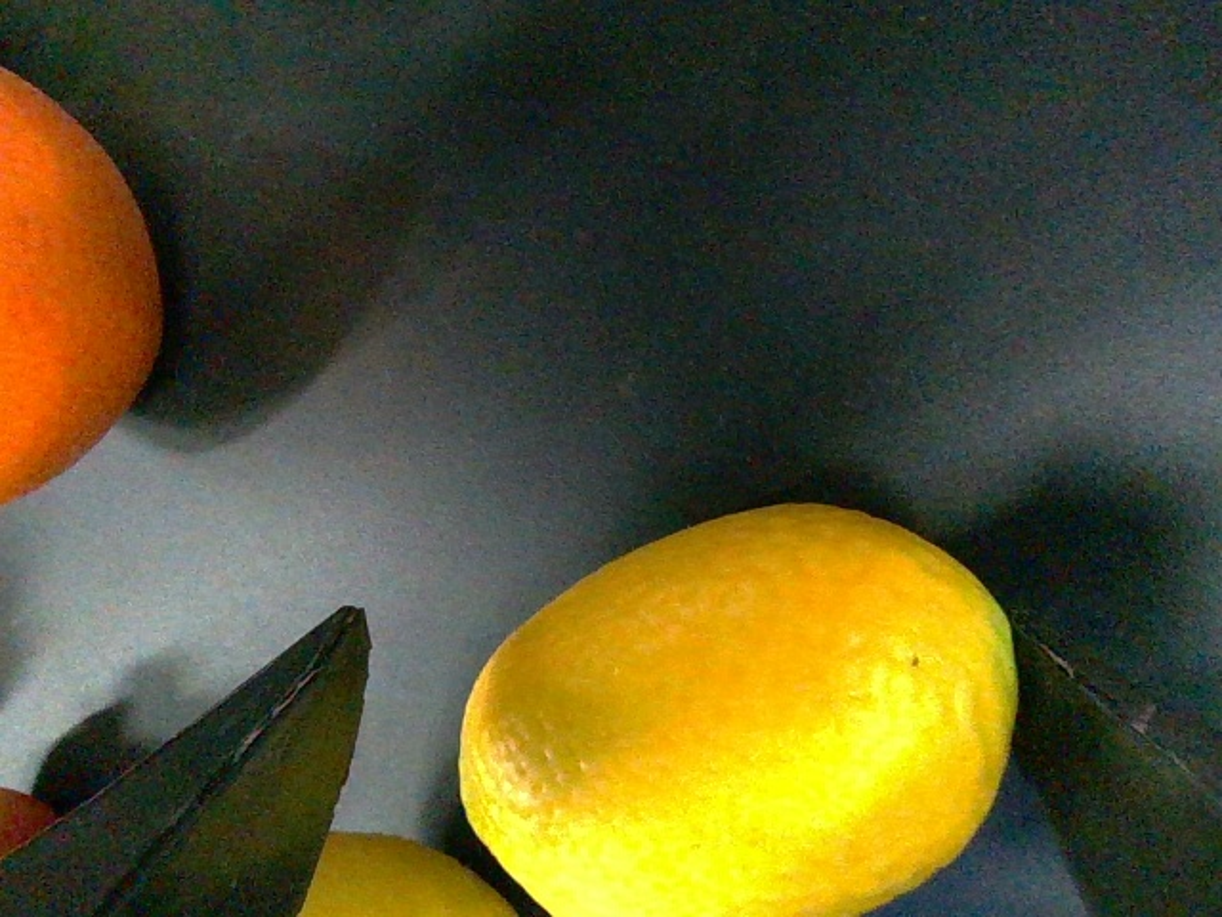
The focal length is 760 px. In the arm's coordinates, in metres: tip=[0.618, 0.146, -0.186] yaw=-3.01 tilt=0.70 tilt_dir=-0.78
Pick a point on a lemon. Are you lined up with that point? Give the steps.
Lemon: pixel (743, 705)
Going straight down, the gripper lands at: (670, 638)
Offset right in the picture ≈ 0.014 m
Offset up in the picture ≈ -0.004 m
Picture right, in the arm's axes = (cos(yaw), sin(yaw)) = (cos(-3.01), sin(-3.01)) = (-0.991, -0.131)
Picture up, in the arm's axes = (-sin(yaw), cos(yaw)) = (0.131, -0.991)
Move = offset right × picture right + offset up × picture up = 0.014 × (-0.991, -0.131) + (-0.004) × (0.131, -0.991) = (-0.014, 0.002) m
New position = tip + move = (0.618, 0.146) + (-0.014, 0.002) = (0.604, 0.148) m
Distance to move = √((-0.014)² + 0.002²) = 0.014 m
Lined up (within 0.02 m)? 0.014 < 0.02, so yes
